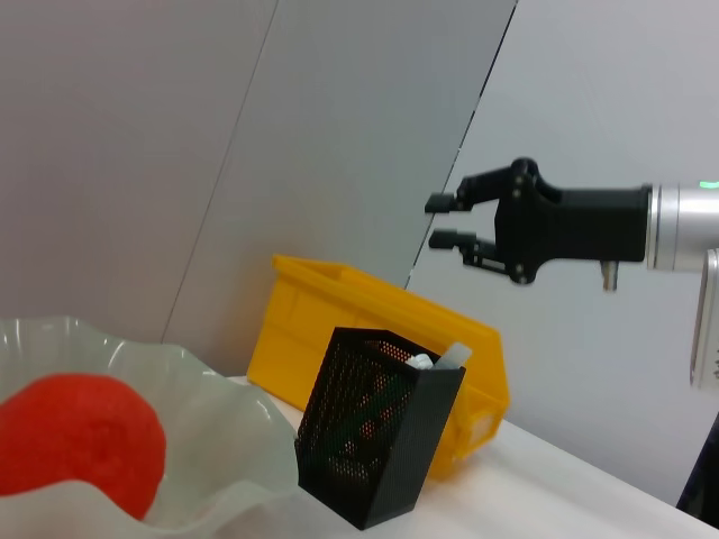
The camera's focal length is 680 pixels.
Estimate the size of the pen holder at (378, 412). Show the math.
Real size ≈ 13.3 cm
Edges: (338, 513), (404, 339)
Apparent size = sqrt((404 - 338)^2 + (513 - 339)^2) = 186 px
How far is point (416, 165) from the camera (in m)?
0.830
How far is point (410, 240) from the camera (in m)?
0.890
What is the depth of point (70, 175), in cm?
46.3
